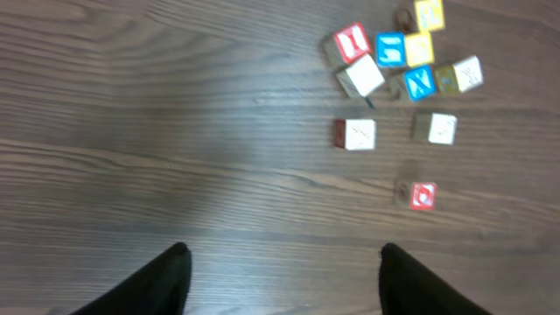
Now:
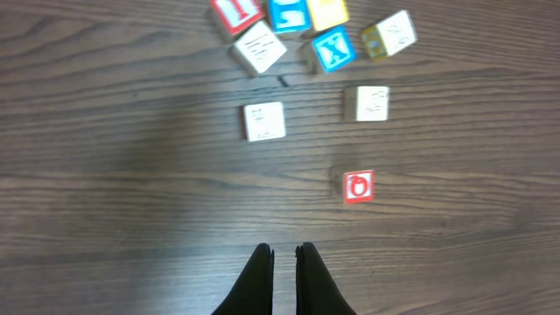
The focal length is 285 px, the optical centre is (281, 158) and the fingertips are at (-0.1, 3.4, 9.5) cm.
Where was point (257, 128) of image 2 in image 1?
[353, 139]
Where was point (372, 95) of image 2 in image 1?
[443, 122]
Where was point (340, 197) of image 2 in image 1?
[405, 203]
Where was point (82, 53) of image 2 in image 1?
[221, 64]
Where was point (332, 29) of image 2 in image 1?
[420, 66]
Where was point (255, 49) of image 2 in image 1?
[361, 76]
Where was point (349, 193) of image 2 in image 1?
[415, 201]
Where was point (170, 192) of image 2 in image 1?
[268, 184]
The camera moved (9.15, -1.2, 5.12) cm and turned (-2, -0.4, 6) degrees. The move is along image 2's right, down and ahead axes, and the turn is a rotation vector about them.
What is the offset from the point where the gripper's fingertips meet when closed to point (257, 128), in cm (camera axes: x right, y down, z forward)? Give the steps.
Match in image 1: (353, 139)
Lens distortion: small
With the camera's turn undone = (353, 139) rotated by (2, 0.4, -6) degrees = (352, 121)
Parallax in x = 352 - 257 = 95 px
Pixels from centre = 352 - 281 = 71 px
Depth = (focal length · move right - pixels from centre · move ahead) / parallax = (285 · 9.15 - 71 · 5.12) / 95 = (2607.75 - 363.52) / 95 = 2244.23 / 95 = 23.6 cm
Right of the camera = (x - centre x) · depth / focal length = (257 - 281) · 23.6 / 285 = -2.0 cm
Down from the camera = (y - centre y) · depth / focal length = (128 - 158) · 23.6 / 285 = -2.5 cm
From the fingertips = (right, down, depth) - fingertips = (-2.0, -2.5, 23.6) - (-0.1, 3.4, 9.5) = (-1.9, -5.9, 14.1) cm
Is that point where the fingertips would close? no
